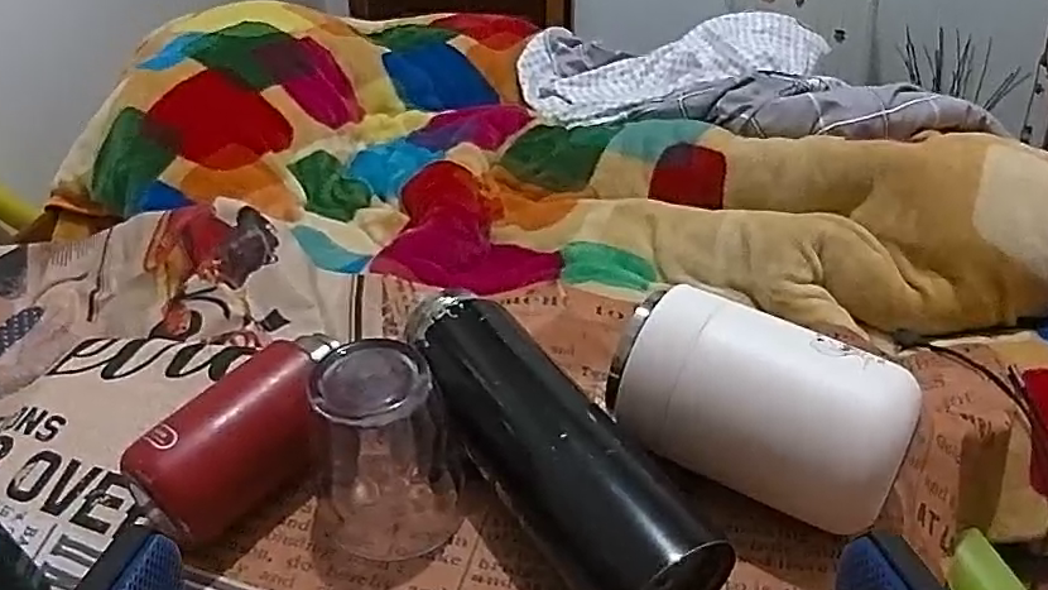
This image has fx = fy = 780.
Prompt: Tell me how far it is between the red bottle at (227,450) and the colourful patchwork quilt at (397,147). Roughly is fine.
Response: Estimated: 658 mm.

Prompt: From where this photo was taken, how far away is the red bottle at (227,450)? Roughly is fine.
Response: That's 339 mm.

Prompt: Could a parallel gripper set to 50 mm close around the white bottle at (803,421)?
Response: no

